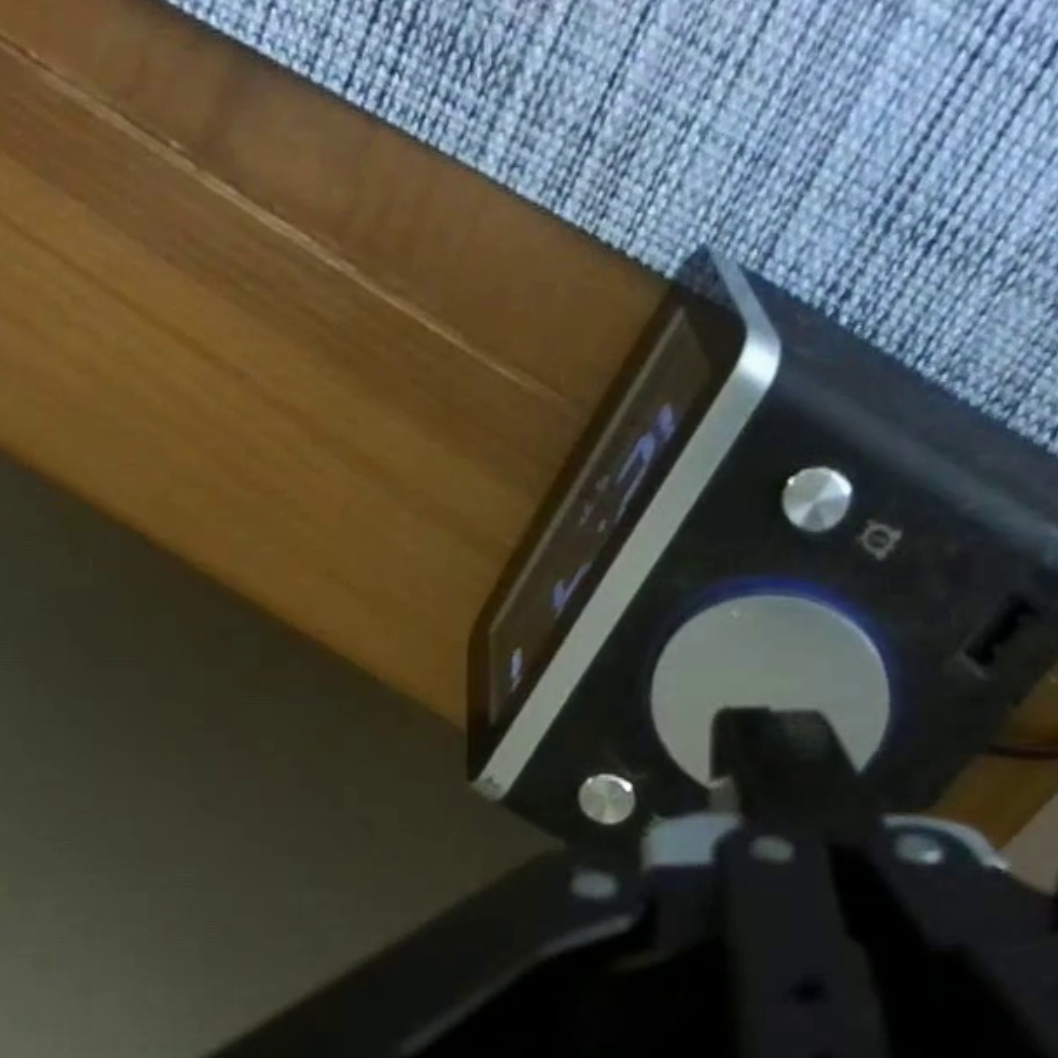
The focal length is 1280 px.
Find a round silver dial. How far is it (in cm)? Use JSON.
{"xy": [767, 654], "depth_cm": 20.0}
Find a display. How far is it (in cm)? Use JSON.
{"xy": [596, 522], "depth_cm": 21.9}
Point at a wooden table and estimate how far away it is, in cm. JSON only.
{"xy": [154, 347], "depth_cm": 27.5}
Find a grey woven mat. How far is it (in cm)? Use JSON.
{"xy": [903, 157], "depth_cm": 23.2}
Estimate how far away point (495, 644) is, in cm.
25.0
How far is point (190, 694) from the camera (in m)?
0.33
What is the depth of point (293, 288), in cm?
26.4
